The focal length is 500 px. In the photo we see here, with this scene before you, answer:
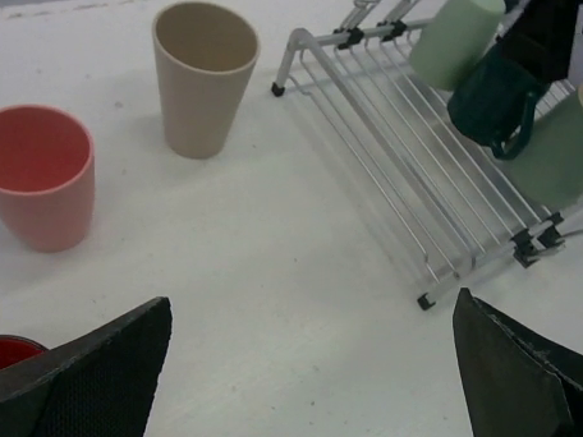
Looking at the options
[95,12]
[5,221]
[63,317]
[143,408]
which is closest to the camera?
[143,408]

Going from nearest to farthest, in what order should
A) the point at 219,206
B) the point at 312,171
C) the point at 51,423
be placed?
the point at 51,423 < the point at 219,206 < the point at 312,171

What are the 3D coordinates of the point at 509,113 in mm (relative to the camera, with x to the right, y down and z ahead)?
(232, -113, 515)

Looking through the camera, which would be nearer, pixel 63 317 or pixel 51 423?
pixel 51 423

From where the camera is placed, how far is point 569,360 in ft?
0.281

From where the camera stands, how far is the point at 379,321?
0.466m

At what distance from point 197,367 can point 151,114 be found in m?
0.267

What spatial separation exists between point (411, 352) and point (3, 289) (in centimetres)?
34.7

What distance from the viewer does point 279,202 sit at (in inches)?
20.07

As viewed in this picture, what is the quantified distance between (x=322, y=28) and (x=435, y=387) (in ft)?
1.568

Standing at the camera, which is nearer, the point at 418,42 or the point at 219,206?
the point at 219,206

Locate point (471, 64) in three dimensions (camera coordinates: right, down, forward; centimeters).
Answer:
(20.9, -17.9, 56.9)

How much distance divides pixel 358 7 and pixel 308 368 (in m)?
0.375

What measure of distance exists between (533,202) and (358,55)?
29.4 centimetres

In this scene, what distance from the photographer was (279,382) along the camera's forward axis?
1.359ft

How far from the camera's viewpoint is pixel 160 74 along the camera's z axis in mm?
433

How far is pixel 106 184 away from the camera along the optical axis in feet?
1.557

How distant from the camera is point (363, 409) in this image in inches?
16.43

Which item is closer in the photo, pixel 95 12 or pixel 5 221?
pixel 5 221

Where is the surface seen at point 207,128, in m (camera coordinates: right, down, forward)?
(-0.076, -0.082, 0.470)

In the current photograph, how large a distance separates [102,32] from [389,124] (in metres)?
0.339

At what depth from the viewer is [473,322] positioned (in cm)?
11.7

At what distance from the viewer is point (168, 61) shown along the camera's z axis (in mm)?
407
